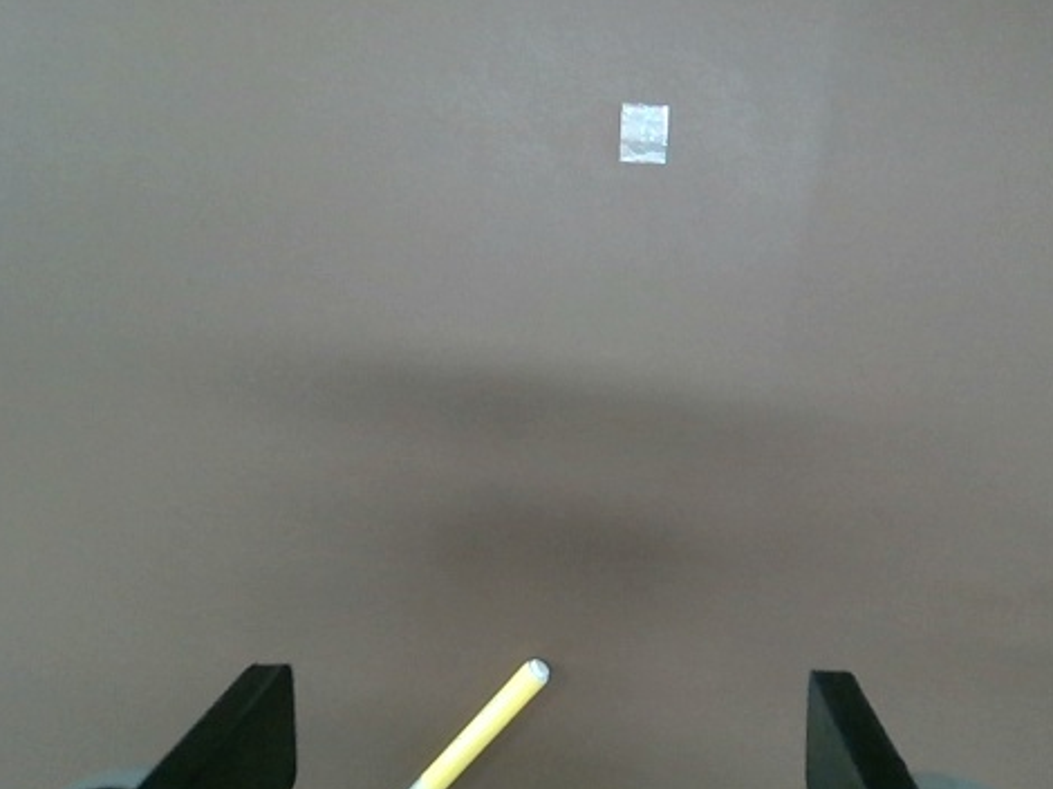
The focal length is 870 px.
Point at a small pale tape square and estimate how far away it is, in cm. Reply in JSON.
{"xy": [646, 133], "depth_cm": 44.8}
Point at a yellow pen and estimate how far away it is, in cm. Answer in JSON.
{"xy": [469, 745], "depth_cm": 48.4}
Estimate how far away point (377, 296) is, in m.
0.46
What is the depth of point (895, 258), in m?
0.46
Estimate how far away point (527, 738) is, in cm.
49.5
